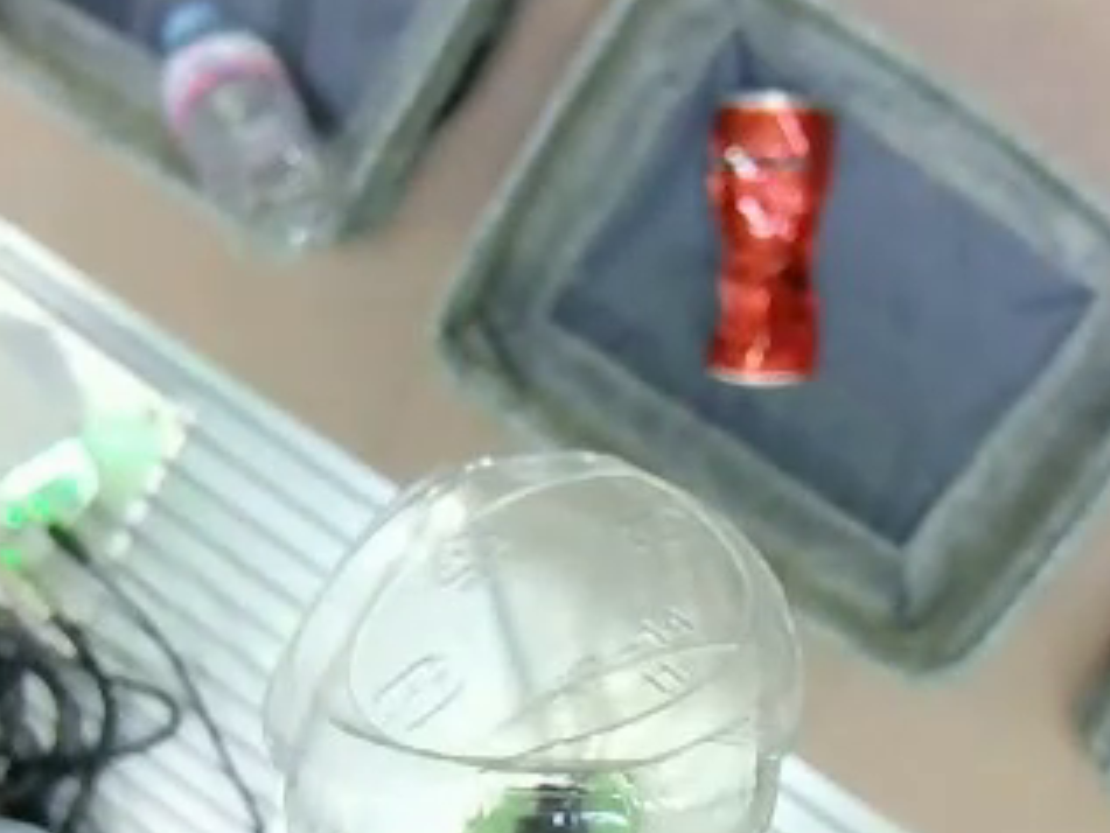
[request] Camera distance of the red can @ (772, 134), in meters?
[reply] about 0.515 m
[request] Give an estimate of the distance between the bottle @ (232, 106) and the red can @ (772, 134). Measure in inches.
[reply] about 8.9 in
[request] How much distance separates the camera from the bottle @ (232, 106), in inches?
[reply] about 20.1 in
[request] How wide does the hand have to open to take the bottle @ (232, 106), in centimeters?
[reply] about 5.4 cm
